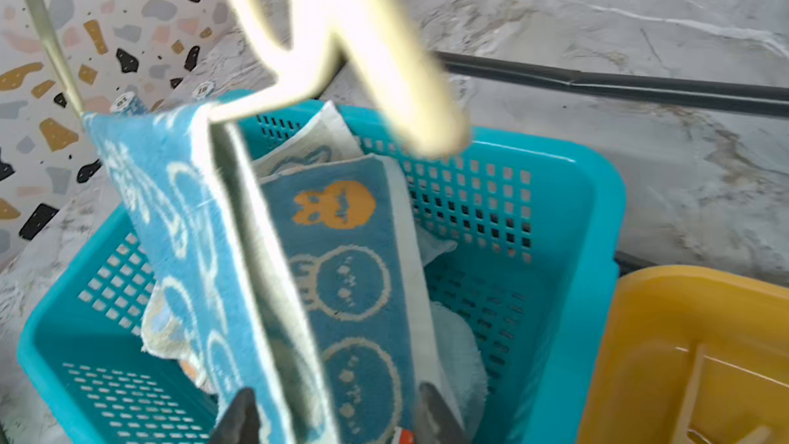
Where's the yellow tub located at (737, 305) relative to the claw, left or right? Tell me briefly.
Right for the yellow tub located at (737, 305).
Please report the distance between the lens and the yellow tub located at (737, 305). Answer in cm. Tell me briefly.
Maybe 21.8 cm.
